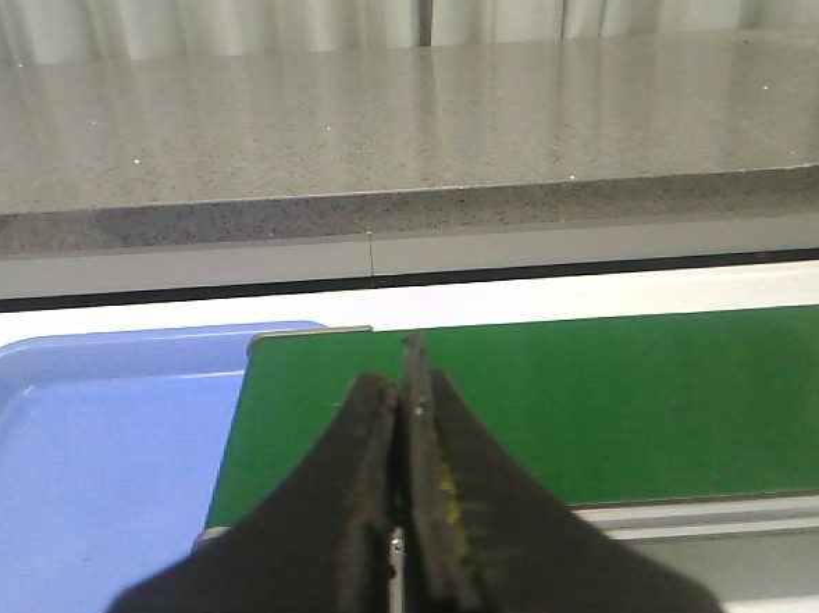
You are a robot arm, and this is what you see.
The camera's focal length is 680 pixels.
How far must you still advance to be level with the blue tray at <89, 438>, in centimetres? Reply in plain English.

Moving straight along its axis, the tool tip reaches the level of the blue tray at <89, 438> after 28.8 cm.

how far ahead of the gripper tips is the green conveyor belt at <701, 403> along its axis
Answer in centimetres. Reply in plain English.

In the gripper's forward direction, the gap from the tips to the green conveyor belt at <701, 403> measures 21.5 cm.

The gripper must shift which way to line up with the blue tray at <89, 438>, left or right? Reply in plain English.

To bring the tool in line with the blue tray at <89, 438>, nudge it left.

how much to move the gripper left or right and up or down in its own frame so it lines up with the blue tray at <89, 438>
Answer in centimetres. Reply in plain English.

Aligning the claw with the blue tray at <89, 438> in the gripper's frame takes 19.8 cm to the left and 19.5 cm down.

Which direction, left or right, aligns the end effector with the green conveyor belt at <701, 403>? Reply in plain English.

Relative to my fingers, the green conveyor belt at <701, 403> is on my right.

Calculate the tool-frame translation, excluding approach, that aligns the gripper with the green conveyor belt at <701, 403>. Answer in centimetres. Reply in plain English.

In gripper coordinates, pointing the fingers straight at the green conveyor belt at <701, 403> calls for a shift of 16.3 cm to the right and 12.6 cm down.

